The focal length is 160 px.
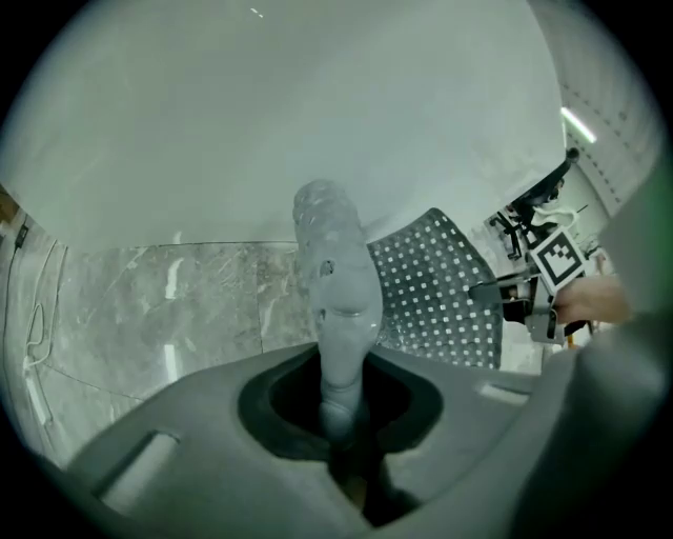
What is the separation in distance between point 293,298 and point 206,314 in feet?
0.619

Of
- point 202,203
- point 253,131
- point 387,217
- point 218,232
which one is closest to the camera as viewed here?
point 253,131

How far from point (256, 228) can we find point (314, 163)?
0.628 ft

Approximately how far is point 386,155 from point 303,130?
0.430 feet

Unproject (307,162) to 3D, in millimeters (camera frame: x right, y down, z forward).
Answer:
(-39, -154, 210)

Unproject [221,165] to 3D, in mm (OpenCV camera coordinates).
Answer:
(-161, -144, 176)

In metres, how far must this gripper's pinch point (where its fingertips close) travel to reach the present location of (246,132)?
0.250

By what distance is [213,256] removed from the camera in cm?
31.3

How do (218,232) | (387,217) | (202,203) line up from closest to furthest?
1. (202,203)
2. (218,232)
3. (387,217)

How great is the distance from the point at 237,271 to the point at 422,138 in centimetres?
42.3

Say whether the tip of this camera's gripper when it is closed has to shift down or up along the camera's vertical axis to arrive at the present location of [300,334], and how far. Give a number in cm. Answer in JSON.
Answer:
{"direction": "down", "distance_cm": 8.7}

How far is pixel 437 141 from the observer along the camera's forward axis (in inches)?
7.41

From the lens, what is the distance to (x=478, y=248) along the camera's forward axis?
791 millimetres

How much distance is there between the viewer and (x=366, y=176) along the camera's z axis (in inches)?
9.88

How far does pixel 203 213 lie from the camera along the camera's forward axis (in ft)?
0.793

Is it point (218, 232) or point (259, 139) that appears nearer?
point (259, 139)

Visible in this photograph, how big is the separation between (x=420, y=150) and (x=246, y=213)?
0.326m

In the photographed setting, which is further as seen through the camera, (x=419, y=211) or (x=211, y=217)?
(x=419, y=211)

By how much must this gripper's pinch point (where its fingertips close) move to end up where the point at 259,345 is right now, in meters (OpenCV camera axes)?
(-0.156, 0.104, 0.169)

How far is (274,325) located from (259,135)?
1.054ft

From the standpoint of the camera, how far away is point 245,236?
1.089 feet

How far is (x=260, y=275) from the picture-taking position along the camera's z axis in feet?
1.077

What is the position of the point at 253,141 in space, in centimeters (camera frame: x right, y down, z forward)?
(-10.3, -16.1, 16.1)

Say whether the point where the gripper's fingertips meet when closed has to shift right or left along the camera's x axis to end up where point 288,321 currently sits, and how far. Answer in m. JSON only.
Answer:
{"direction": "left", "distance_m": 0.102}

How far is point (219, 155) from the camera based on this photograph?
0.161 m

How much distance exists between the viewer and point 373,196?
0.980 feet

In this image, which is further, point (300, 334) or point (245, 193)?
point (300, 334)
